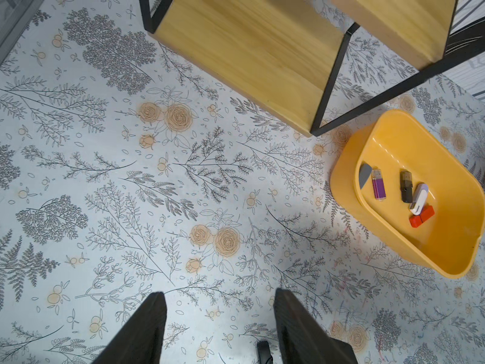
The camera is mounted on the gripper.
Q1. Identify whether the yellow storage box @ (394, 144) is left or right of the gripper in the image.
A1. right

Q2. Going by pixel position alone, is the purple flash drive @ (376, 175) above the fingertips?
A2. yes

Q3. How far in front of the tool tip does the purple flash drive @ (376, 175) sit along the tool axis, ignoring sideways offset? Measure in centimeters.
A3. 26

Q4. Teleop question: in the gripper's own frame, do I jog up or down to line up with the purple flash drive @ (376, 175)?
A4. down

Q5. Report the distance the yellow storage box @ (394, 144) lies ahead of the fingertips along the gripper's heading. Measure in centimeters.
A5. 28

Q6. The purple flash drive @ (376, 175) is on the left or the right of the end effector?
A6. right

